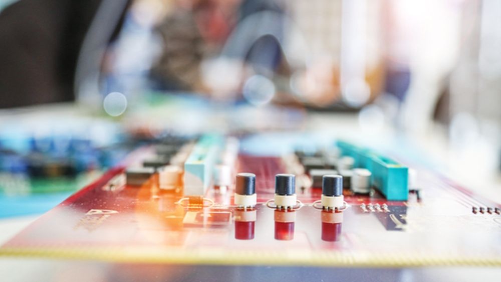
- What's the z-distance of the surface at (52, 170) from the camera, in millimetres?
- That's 442 mm.
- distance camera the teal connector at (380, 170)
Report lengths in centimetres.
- Close to 37.7 cm.
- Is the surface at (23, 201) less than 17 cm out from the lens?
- No
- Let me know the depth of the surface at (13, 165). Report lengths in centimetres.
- The depth is 44.5 cm.
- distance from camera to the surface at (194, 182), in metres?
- I'd estimate 0.360 m.
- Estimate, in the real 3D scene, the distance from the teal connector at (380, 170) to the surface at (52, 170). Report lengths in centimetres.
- It's about 19.1 cm.
